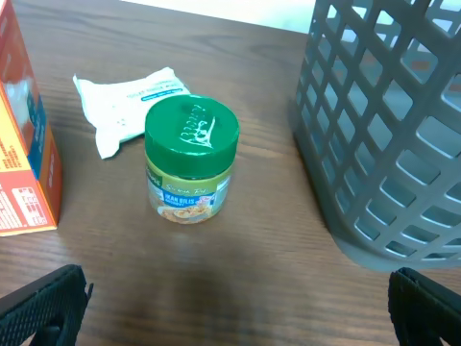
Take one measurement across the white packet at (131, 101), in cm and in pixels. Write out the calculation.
Real size ≈ 10.4 cm
Endpoints: (87, 118), (183, 83)
Apparent size = √((183 - 87)² + (118 - 83)²) = 102 px
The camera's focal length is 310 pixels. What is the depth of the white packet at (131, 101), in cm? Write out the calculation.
Distance from the camera = focal length · real size / apparent size = 310 · 10.4 / 102 = 31.6 cm
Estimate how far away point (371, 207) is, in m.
0.22
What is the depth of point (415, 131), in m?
0.16
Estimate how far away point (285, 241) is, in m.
0.26
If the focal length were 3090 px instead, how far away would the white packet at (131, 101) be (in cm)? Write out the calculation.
Distance from the camera = focal length · real size / apparent size = 3090 · 10.4 / 102 = 315.1 cm
